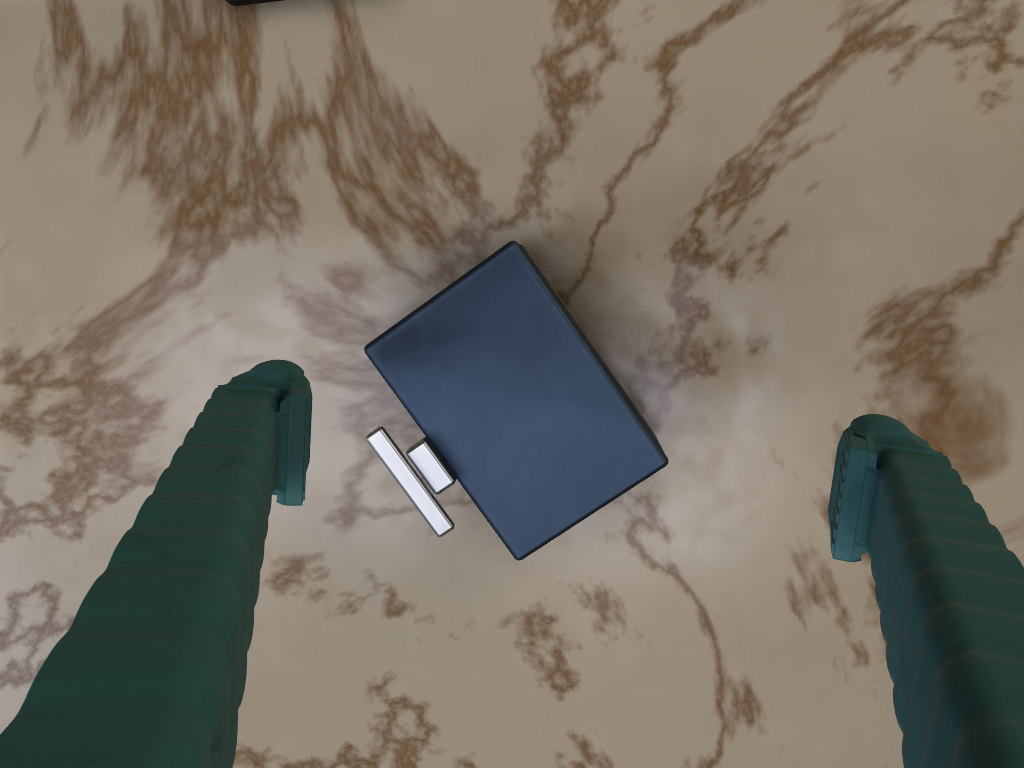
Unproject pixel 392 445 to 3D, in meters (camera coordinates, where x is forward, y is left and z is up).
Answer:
(0.373, 0.056, -0.029)

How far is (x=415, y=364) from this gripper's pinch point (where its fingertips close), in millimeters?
109

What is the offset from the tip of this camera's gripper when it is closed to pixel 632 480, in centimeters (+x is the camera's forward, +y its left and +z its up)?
(8.2, -3.7, -2.2)

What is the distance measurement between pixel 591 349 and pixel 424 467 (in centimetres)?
9.6

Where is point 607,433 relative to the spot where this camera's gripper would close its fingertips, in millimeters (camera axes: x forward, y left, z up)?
(79, -24, 1)

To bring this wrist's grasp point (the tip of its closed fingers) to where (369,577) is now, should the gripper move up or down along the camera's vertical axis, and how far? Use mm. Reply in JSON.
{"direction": "down", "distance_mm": 87}

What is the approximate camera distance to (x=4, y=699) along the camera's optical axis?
48.5 centimetres

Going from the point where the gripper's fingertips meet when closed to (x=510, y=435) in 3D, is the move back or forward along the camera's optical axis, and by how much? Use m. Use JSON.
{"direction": "forward", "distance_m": 0.082}

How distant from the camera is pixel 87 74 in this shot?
424 mm

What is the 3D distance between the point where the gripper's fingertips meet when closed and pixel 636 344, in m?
0.142

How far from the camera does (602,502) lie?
38.6 centimetres

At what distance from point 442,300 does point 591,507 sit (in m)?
0.122

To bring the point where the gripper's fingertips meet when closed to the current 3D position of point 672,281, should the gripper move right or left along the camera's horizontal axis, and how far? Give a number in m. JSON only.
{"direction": "right", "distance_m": 0.063}

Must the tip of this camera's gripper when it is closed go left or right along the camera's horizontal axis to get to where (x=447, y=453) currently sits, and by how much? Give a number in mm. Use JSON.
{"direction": "left", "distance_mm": 52}

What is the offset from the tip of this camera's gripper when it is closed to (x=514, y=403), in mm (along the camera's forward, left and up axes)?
(80, 20, 15)

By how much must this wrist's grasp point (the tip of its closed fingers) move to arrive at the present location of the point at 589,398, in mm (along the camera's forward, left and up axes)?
(77, -16, 17)

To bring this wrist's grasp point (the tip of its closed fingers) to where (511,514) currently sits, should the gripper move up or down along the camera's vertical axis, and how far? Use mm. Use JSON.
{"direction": "down", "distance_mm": 39}

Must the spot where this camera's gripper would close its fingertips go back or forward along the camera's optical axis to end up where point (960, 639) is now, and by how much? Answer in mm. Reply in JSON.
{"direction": "back", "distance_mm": 173}

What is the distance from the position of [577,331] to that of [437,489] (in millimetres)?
100

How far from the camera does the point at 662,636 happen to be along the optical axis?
0.453m
